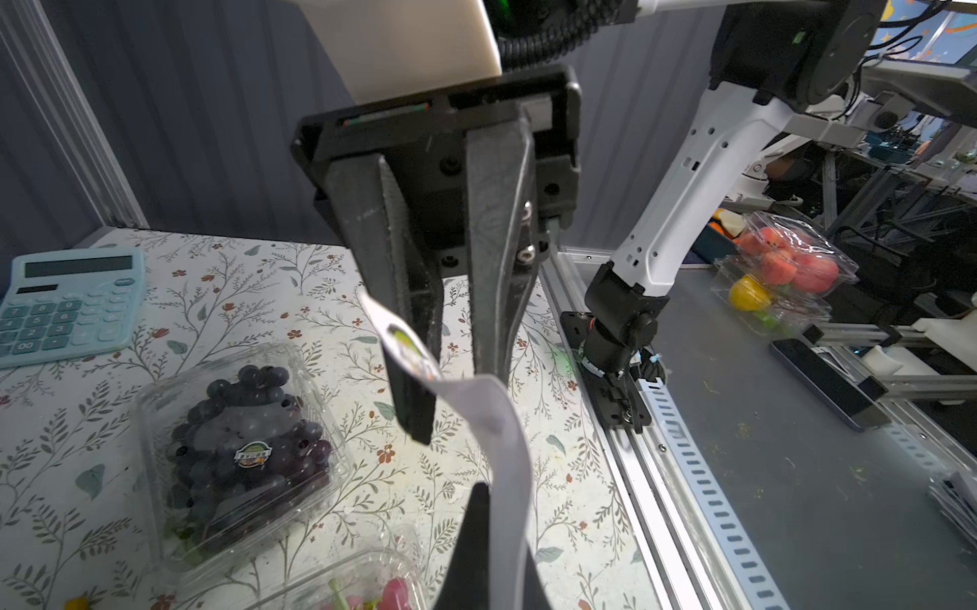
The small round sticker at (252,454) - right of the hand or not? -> No.
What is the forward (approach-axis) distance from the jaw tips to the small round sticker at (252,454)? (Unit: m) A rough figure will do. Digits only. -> 0.13
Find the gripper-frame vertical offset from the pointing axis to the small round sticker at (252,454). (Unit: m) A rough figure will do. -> 0.14 down
